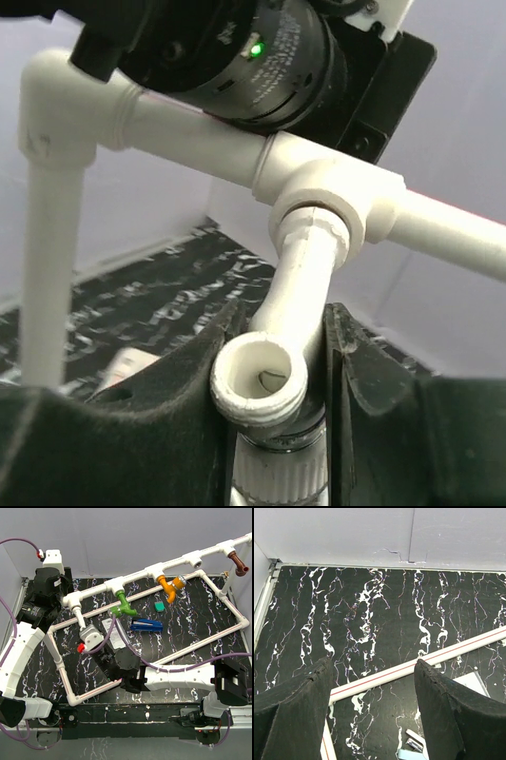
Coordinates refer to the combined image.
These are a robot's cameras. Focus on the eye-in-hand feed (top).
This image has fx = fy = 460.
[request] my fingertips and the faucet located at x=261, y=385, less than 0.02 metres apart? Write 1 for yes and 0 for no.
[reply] 0
